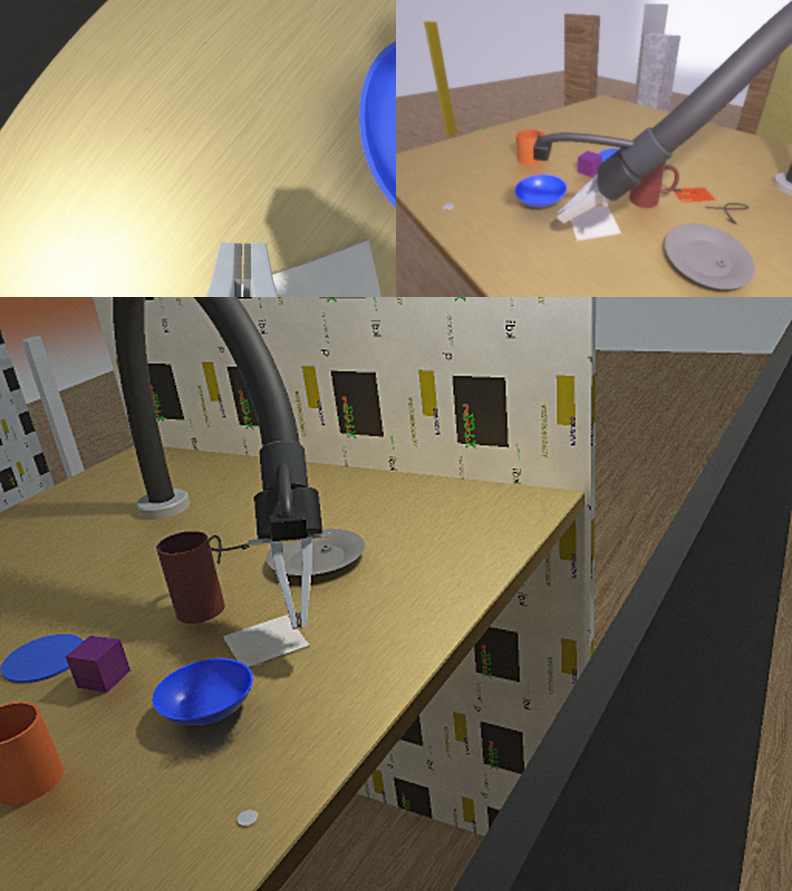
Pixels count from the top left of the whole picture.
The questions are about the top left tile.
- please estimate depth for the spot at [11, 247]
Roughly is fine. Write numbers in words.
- Seven inches.
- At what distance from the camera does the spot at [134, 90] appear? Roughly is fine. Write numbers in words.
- Seven inches.
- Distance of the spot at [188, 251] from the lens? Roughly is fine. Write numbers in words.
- Seven inches.
